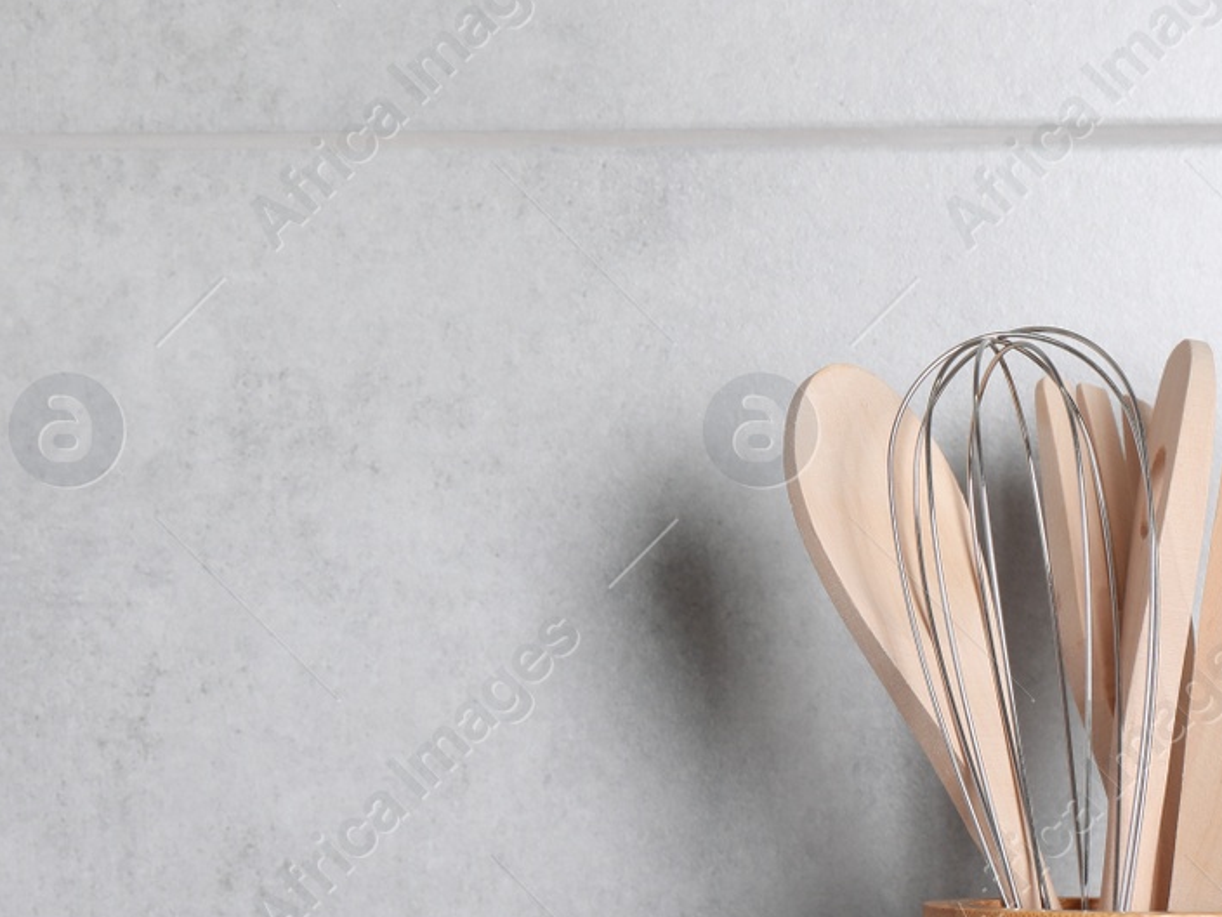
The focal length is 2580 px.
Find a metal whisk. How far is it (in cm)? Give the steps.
Pixel: (1071, 594)
Endpoints: (1011, 329), (1066, 900)
Size in the image = √((1066 − 1011)² + (900 − 329)²) = 574 px
True size ≈ 14.6 cm
Depth = focal length × true size / size in the image = 2580 × 14.6 / 574 = 65.6 cm
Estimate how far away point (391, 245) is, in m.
0.74
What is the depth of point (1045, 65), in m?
0.74
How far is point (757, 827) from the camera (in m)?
0.74
